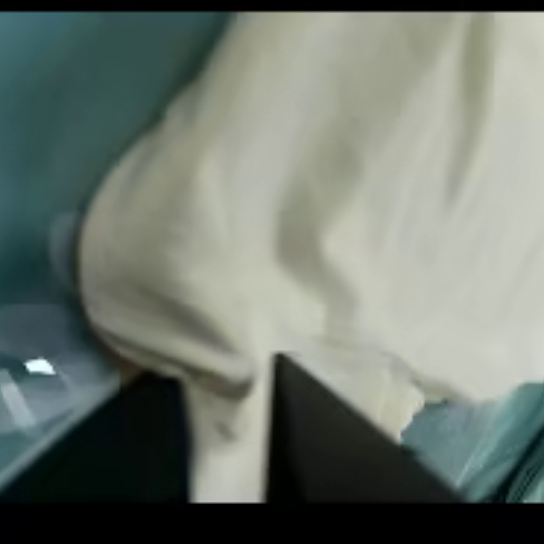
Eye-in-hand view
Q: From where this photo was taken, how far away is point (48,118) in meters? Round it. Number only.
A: 0.13
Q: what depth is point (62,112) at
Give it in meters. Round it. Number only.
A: 0.13
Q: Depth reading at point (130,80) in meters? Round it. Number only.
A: 0.13
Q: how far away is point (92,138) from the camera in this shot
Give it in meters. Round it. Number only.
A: 0.13
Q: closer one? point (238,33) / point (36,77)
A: point (36,77)
